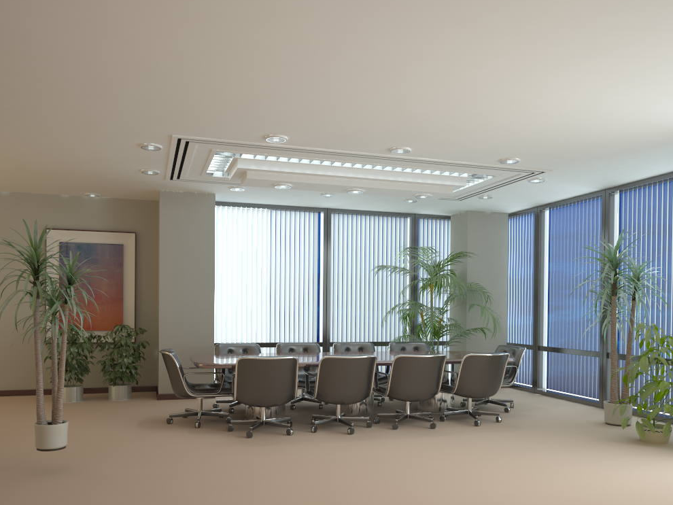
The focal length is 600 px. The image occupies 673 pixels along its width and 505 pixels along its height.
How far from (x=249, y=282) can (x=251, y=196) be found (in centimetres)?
146

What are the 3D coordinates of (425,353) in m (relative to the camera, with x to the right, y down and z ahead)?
(1.22, 1.38, 8.16)

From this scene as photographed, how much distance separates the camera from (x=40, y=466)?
4.88m

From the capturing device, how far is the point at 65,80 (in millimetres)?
4641

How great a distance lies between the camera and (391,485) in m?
4.44

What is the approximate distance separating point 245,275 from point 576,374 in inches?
213

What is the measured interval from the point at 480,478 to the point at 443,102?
3.06 metres

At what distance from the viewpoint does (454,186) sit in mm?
7865

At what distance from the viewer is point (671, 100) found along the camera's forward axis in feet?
16.2

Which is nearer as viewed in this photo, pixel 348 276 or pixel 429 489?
pixel 429 489

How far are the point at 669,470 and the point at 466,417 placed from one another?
270cm

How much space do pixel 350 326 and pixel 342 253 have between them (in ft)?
4.20

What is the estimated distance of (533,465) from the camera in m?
5.08

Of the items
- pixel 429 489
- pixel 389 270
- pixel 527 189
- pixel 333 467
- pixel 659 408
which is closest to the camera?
pixel 429 489

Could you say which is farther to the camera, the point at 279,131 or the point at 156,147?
the point at 156,147

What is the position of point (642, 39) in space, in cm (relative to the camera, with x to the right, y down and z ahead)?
(189, -131, 387)

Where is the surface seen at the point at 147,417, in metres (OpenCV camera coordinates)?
(-2.31, 2.01, 7.14)

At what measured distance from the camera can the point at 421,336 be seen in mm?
10700

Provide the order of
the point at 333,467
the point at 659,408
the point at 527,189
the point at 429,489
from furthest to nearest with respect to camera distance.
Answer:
the point at 527,189
the point at 659,408
the point at 333,467
the point at 429,489

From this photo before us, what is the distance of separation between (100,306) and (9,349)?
4.63ft

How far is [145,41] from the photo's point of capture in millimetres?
3964

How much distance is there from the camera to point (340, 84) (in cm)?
467
